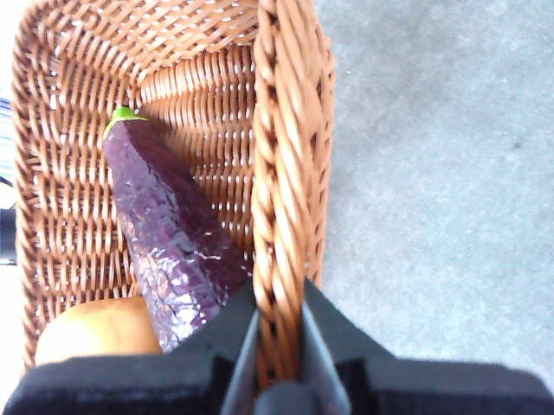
Report the depth value at the basket at (286, 156).
Options: 99 millimeters | 311 millimeters | 212 millimeters | 145 millimeters
Answer: 99 millimeters
Report the depth value at pixel (69, 176).
Options: 345 millimeters | 135 millimeters | 216 millimeters
Answer: 216 millimeters
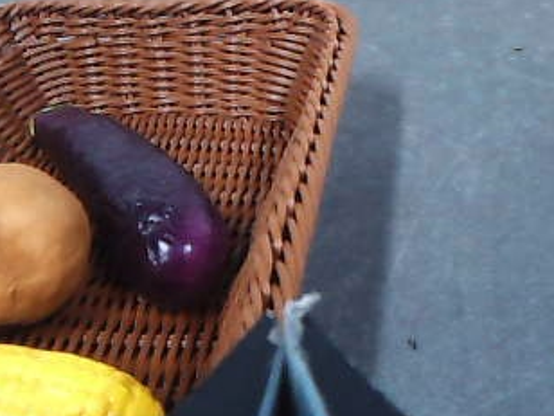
Report the depth value at the basket at (299, 130).
Options: 522 millimeters | 301 millimeters | 1575 millimeters | 907 millimeters
Answer: 301 millimeters
Report the depth value at the dark purple eggplant at (139, 204).
Options: 281 millimeters | 519 millimeters
Answer: 281 millimeters
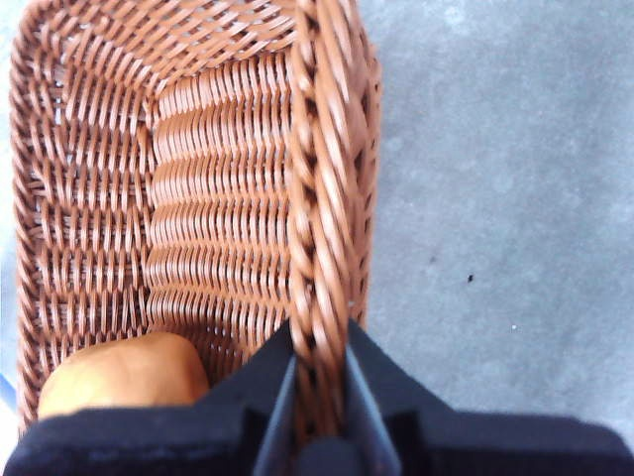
Report the depth value at the potato at (125, 371).
Options: 259 millimeters | 166 millimeters
Answer: 166 millimeters
Report the depth value at pixel (305, 66).
Options: 54 millimeters | 103 millimeters | 376 millimeters | 197 millimeters
Answer: 103 millimeters
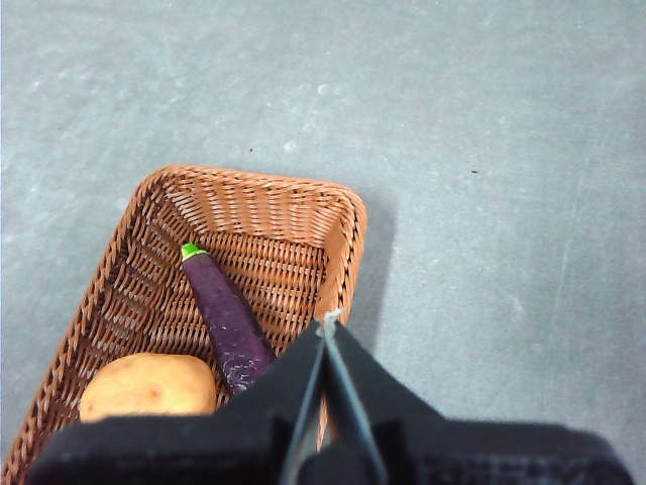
Report the depth value at pixel (630, 448).
Options: 315 millimeters | 157 millimeters | 79 millimeters
Answer: 315 millimeters
Report the depth value at the eggplant at (227, 318).
Options: 331 millimeters | 1489 millimeters | 702 millimeters
Answer: 331 millimeters
